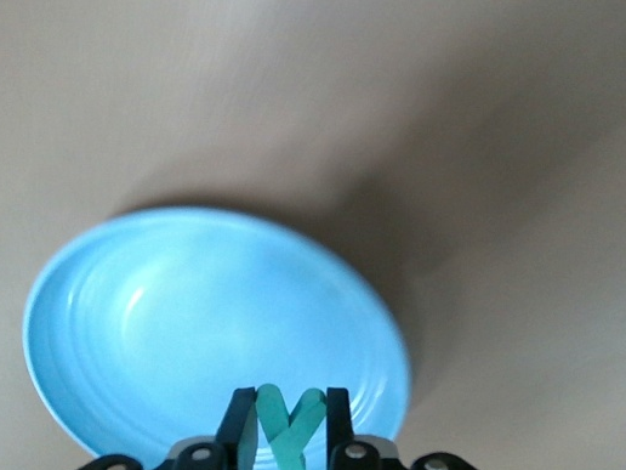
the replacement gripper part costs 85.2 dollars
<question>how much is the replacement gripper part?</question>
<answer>85.2 dollars</answer>
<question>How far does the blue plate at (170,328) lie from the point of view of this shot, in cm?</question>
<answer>It's roughly 25.4 centimetres from the lens.</answer>
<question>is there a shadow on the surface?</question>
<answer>yes, there's a dark shadow on it.</answer>
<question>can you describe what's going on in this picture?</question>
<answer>a shiny blue plate sits on a plain greyish surface, with a dark shadow stretching off to the upper right. at the bottom, black gripper fingers are holding a green y-shaped piece over the plate's edge.</answer>
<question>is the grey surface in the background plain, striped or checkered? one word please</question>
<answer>plain</answer>
